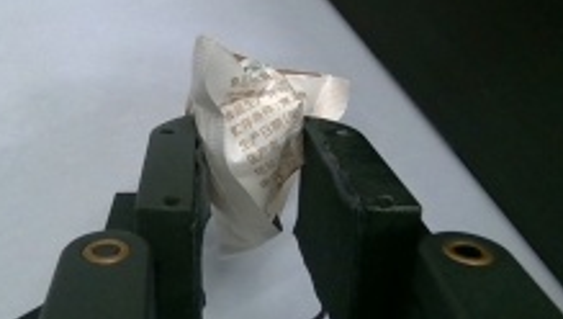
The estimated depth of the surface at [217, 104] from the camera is 97mm.
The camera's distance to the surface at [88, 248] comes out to 68mm.
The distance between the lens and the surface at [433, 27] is 133mm.
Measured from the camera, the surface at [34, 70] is 134mm away.
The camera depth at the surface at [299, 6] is 157mm.
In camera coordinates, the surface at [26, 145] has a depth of 128mm.
